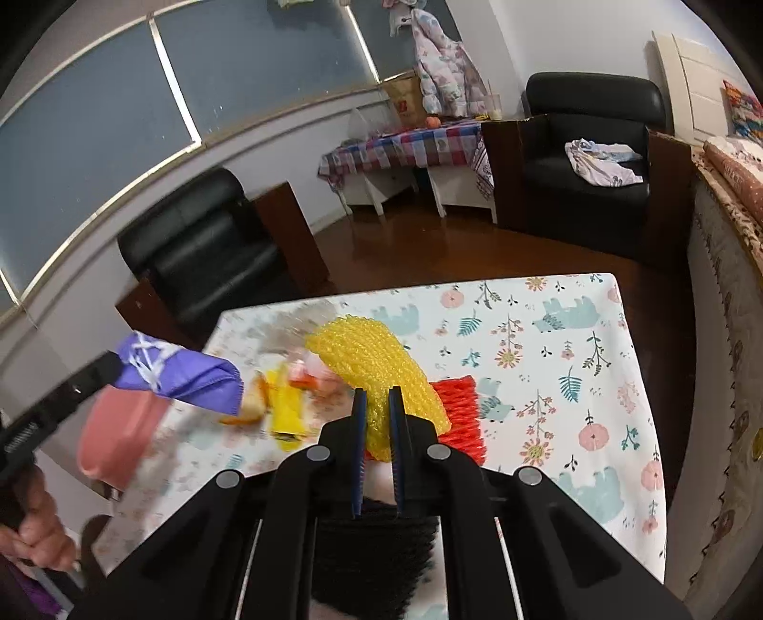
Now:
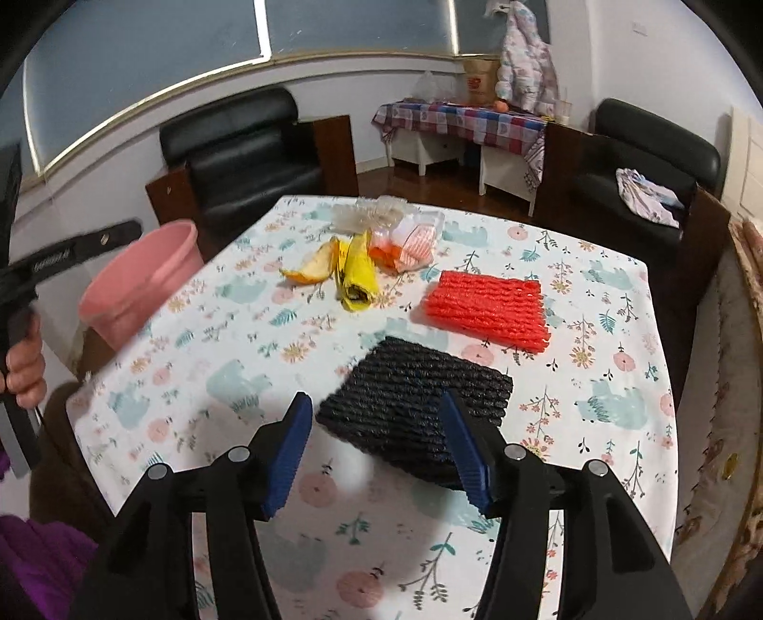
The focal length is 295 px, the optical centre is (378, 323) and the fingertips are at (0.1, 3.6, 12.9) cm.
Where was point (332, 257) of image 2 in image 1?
[263, 393]
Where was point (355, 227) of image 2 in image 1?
[285, 344]
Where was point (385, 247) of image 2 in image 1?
[303, 379]
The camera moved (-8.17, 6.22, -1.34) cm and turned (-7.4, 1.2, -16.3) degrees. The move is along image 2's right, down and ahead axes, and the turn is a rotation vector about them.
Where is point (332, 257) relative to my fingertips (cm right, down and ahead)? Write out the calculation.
Match in image 1: (263, 393)
Lens distortion: too large to triangulate
Depth ≈ 28.0 cm
Right of the camera ≈ -4.6 cm
Down from the camera ≈ -6.5 cm
From the fingertips = (right, down, depth) − fingertips = (-4.6, -6.5, 28.0) − (0.1, 3.6, 12.9) = (-4.7, -10.1, 15.1) cm
Would closing now pinch that exact spot? no
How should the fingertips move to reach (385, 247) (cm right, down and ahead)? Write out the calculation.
Match in image 1: (303, 379)
Lens distortion: small
With the camera's turn undone = (303, 379) rotated by (7.4, -1.2, 16.3) degrees = (290, 317)
Shift in x = 290 − 385 = -95 px
Pixels from centre = 290 − 378 = -88 px
Depth = (focal length × move right − pixels from centre × move ahead) / shift = (295 × (-8.17) − (-88) × (-1.34)) / (-95) = (-2410.15 − 117.92) / (-95) = -2528.07 / (-95) = 26.6 cm
Right of the camera ≈ 0.6 cm
Down from the camera ≈ -7.0 cm
From the fingertips = (right, down, depth) − fingertips = (0.6, -7.0, 26.6) − (0.1, 3.6, 12.9) = (0.5, -10.6, 13.7) cm
Would closing now pinch that exact spot? no
